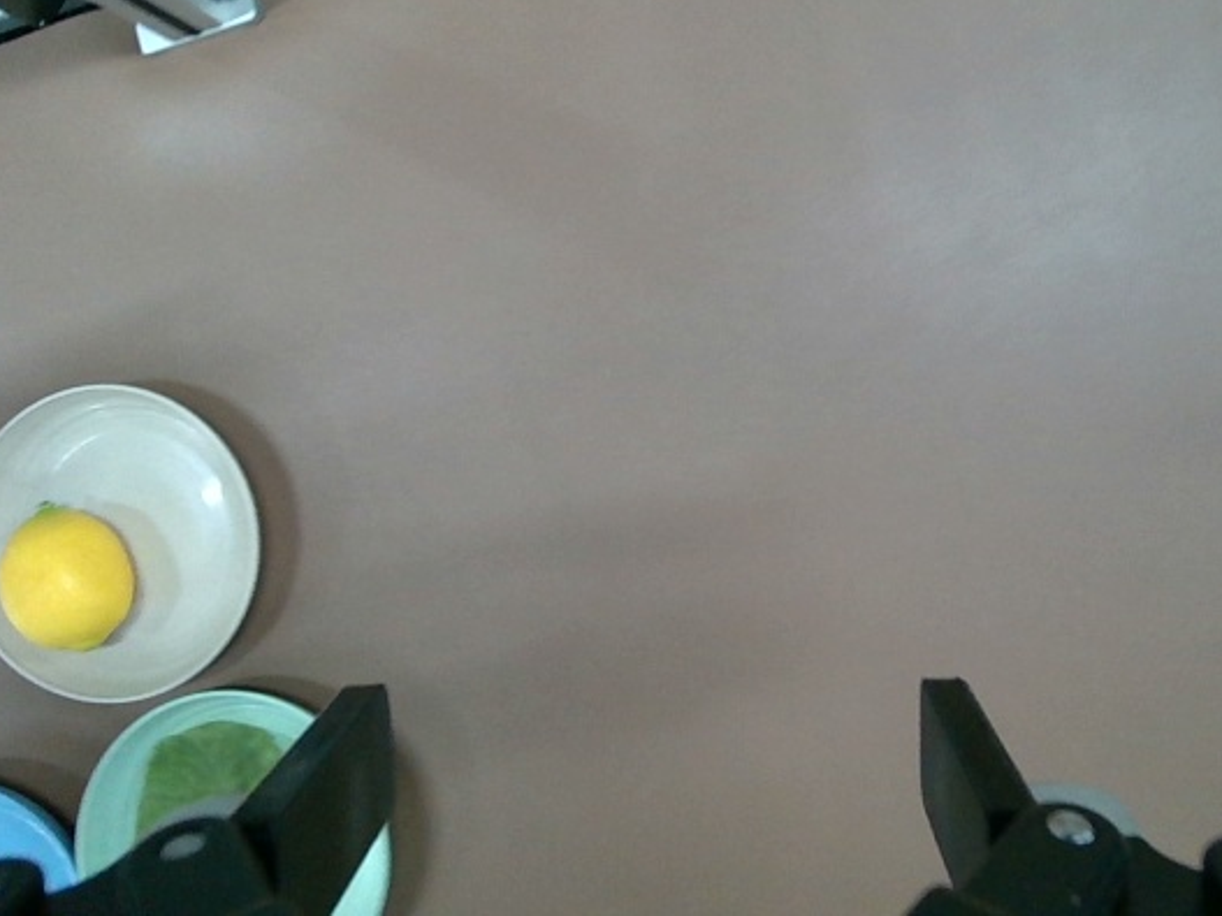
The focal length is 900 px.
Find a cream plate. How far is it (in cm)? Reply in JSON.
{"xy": [179, 476], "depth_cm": 56.3}
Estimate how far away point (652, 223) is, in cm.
54.4
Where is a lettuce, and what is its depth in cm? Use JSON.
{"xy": [214, 768], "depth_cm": 54.0}
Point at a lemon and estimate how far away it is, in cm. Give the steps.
Pixel: (66, 580)
Opposite edges: (16, 531), (114, 629)
Span in the image = sqrt((114 - 16)**2 + (629 - 531)**2) = 139 px
Physical span ~ 8.2 cm
Distance from the camera = focal length * physical span / span in the image = 900 * 8.2 / 139 = 53.1 cm
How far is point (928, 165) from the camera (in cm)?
53.0
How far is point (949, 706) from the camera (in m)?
0.135
